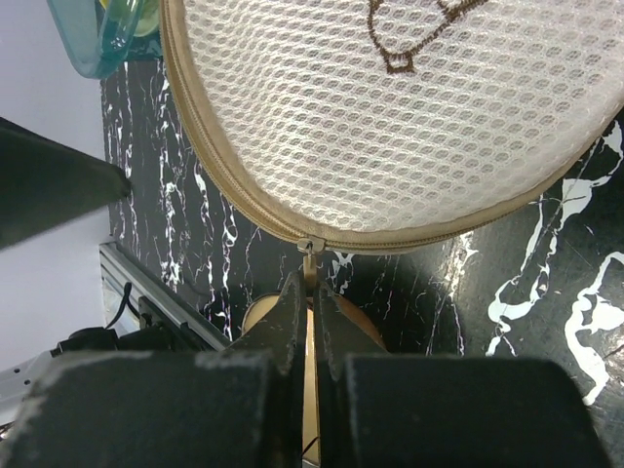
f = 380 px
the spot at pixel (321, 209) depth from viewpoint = 126 millimeters
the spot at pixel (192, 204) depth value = 464 millimeters
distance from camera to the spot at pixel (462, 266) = 236 millimeters
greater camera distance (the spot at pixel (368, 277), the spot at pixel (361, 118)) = the spot at pixel (368, 277)
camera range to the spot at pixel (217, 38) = 131 millimeters
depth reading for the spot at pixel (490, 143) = 112 millimeters
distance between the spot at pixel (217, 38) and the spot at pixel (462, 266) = 185 millimeters
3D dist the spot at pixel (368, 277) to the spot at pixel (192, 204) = 266 millimeters
